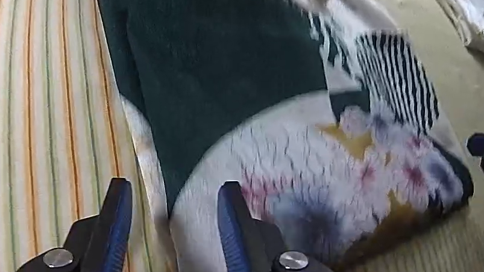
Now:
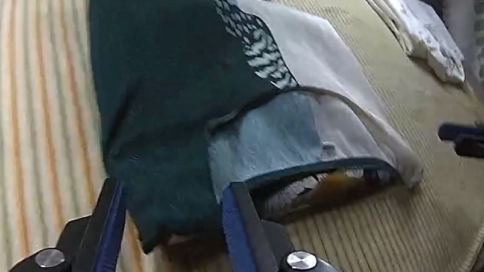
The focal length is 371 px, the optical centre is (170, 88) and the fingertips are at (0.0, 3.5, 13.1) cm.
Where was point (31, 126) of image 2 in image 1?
[8, 146]
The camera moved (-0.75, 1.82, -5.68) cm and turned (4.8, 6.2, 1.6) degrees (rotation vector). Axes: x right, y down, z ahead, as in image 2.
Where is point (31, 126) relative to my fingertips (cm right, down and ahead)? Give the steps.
Same point in image 1: (8, 146)
Lens distortion: large, but it has little effect on this depth
Without the rotation = (8, 146) rotated by (-4.8, -6.2, -1.6) degrees = (-44, 188)
Disparity in x = -44 - 31 = -75 px
Pixels from centre = -44 - 170 = -214 px
Depth = (focal length * move right - pixels from centre * move ahead) / disparity = (371 * (-0.75) - (-214) * (-5.68)) / (-75) = (-278.25 - 1215.52) / (-75) = -1493.77 / (-75) = 19.9 cm
Right of the camera ≈ -7.9 cm
Down from the camera ≈ 2.2 cm
Offset = (right, down, depth) - fingertips = (-7.9, 2.2, 19.9) - (0.0, 3.5, 13.1) = (-7.9, -1.3, 6.8) cm
Between the fingers? no
